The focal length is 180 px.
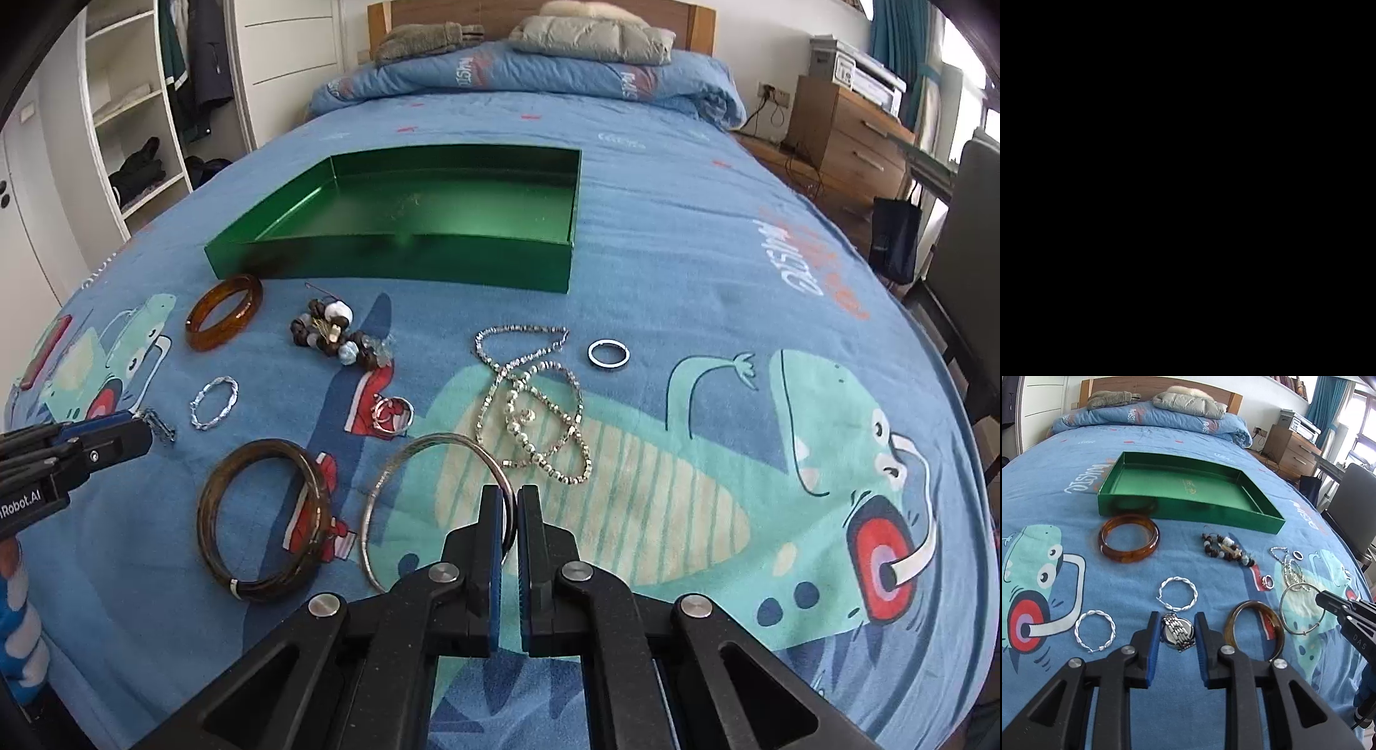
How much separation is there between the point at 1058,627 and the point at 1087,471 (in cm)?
33.3

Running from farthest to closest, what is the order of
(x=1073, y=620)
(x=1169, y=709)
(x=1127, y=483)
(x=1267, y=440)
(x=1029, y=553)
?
(x=1267, y=440) → (x=1127, y=483) → (x=1029, y=553) → (x=1073, y=620) → (x=1169, y=709)

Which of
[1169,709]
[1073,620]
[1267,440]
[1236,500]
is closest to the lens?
[1169,709]

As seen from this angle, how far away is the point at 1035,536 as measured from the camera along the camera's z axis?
17.4cm

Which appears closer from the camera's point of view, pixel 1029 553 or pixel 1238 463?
pixel 1029 553

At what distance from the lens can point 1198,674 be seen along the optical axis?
13.3 cm

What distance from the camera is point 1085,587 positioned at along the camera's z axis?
0.157 m

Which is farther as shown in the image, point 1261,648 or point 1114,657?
point 1261,648

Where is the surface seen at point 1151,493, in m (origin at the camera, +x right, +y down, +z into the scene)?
(-0.062, -0.118, 0.279)

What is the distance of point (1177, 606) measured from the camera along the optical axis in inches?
6.72

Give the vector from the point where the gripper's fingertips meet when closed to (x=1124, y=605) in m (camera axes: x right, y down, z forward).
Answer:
(-0.054, 0.001, 0.029)

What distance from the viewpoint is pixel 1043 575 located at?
0.491ft

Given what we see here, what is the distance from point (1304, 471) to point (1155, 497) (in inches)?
80.31

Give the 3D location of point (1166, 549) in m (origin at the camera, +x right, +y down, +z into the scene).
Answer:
(-0.027, -0.016, 0.210)

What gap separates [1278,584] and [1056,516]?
33.7 cm

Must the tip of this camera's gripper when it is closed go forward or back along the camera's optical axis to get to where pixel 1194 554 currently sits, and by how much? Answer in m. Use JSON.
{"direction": "forward", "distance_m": 0.085}

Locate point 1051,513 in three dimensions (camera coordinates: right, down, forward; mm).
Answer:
(-211, -81, 205)

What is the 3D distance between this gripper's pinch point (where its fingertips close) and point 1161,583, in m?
0.059

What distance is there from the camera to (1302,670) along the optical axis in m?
0.149

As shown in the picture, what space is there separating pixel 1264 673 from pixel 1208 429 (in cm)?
144.0

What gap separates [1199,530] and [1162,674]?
7.32 inches

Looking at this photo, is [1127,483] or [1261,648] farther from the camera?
[1127,483]

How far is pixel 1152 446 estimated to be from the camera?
51.4cm

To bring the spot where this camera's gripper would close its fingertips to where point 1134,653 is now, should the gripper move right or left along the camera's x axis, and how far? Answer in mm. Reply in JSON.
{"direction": "left", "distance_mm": 17}

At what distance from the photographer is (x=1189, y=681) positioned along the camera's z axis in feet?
0.419

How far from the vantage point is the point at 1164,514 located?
0.235 metres

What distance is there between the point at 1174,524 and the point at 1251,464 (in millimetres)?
681
